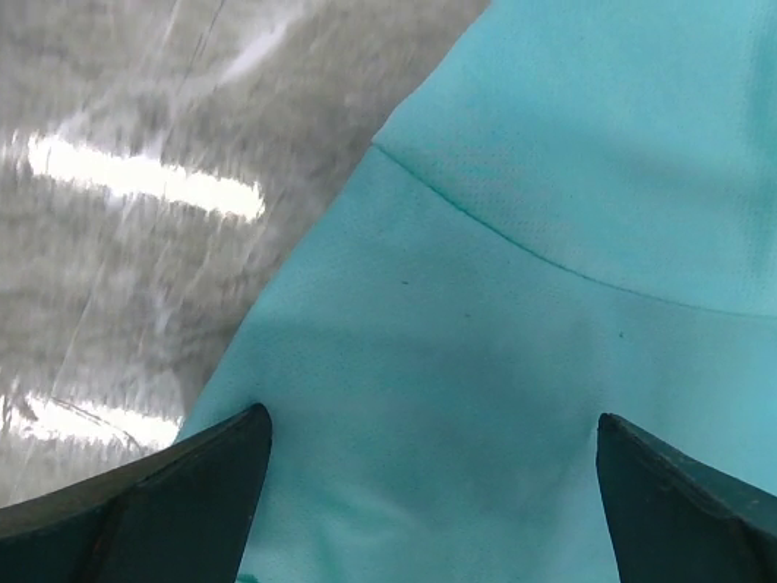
How far left or right should I steer the arm to line up with the teal cloth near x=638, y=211 in centimetres? -> 5.7 centimeters right
if the hand moves 11 centimeters straight ahead, does it still fall short of the teal cloth
Yes or no? -> no
